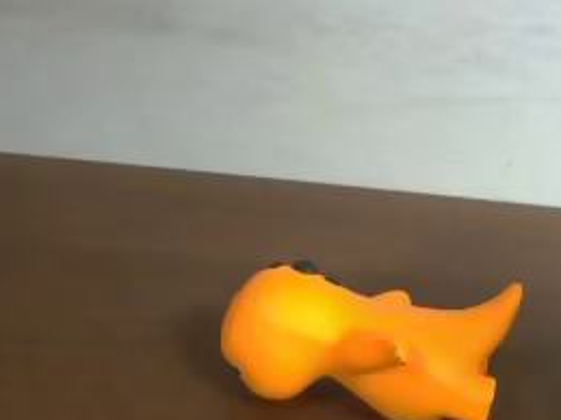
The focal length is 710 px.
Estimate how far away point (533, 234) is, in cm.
57.2
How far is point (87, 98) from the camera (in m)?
0.587
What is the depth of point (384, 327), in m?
0.335
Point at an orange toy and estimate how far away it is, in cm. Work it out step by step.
Position in the image: (403, 353)
Edge pixels: (224, 330), (487, 357)
Apparent size = sqrt((487 - 224)**2 + (357 - 330)**2) = 264 px
True size ~ 12.8 cm
Depth = focal length * true size / apparent size = 710 * 12.8 / 264 = 34.4 cm
